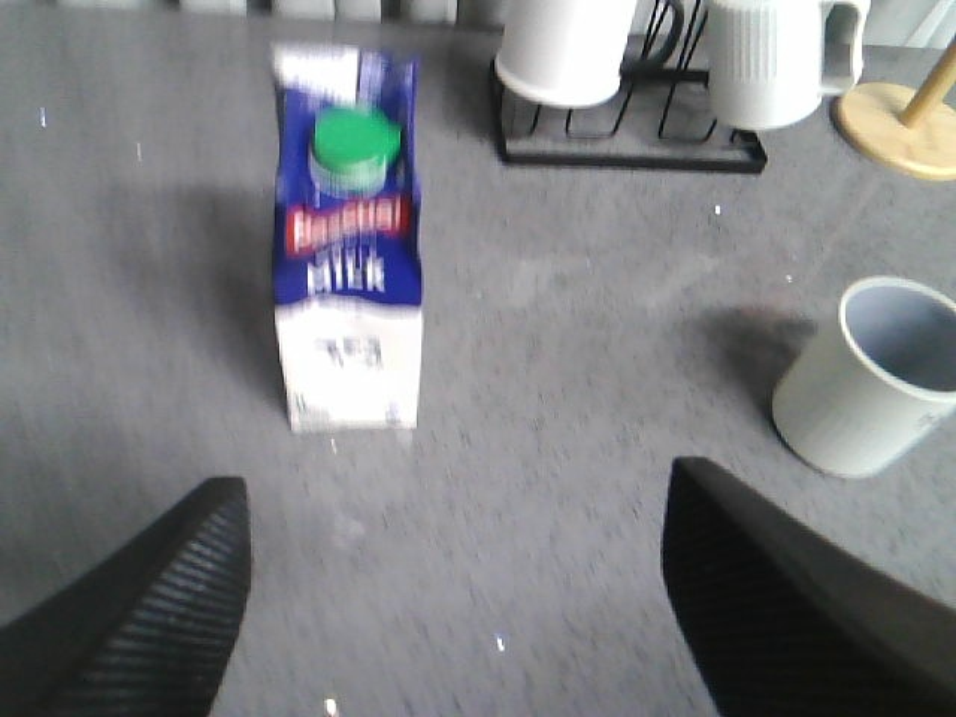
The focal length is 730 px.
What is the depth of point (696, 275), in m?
0.55
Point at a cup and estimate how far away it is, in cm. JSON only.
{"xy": [874, 383], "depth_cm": 38.9}
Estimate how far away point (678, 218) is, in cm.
58.8
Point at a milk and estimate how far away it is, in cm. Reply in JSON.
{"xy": [347, 268], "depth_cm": 33.8}
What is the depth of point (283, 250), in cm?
31.7
